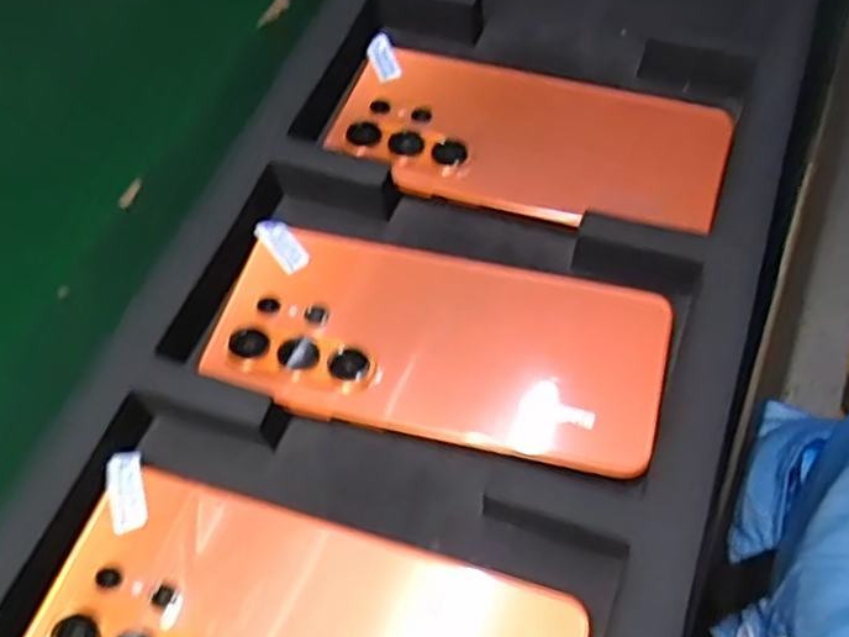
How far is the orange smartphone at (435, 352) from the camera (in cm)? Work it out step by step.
Edges: (223, 305), (664, 391)
Actual size across the view ~ 17.1 cm
Size in the image = sqrt((664 - 223)**2 + (391 - 305)**2) = 449 px
Focal length ~ 820 px
Depth = focal length * actual size / size in the image = 820 * 17.1 / 449 = 31.2 cm
